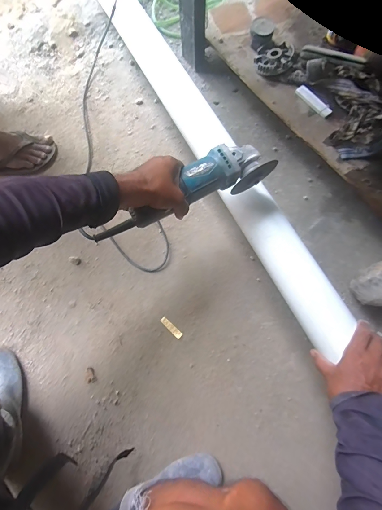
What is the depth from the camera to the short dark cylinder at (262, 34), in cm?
70.8
